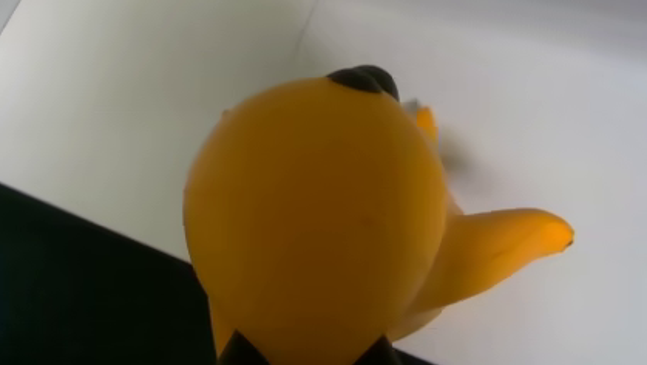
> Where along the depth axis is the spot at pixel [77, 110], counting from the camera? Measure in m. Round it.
0.22
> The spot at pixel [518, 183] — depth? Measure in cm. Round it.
19
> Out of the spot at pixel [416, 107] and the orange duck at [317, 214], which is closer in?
orange duck at [317, 214]
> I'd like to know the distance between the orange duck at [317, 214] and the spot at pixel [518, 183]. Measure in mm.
133
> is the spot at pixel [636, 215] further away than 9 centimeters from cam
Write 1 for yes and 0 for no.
1
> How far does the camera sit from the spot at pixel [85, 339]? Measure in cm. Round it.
29
